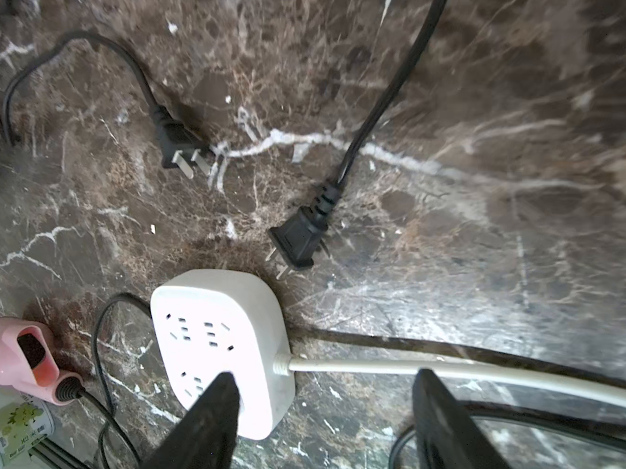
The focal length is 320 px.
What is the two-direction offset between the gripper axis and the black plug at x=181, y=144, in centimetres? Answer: left: 8.5 cm, up: 3.8 cm
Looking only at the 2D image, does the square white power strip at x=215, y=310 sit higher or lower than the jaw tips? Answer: higher
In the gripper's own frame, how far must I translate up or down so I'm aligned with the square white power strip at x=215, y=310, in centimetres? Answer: down: 4.5 cm
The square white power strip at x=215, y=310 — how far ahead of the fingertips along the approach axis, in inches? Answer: 3.1 in
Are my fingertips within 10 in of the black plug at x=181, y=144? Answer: yes
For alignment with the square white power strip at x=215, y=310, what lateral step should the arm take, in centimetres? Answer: left: 6.6 cm
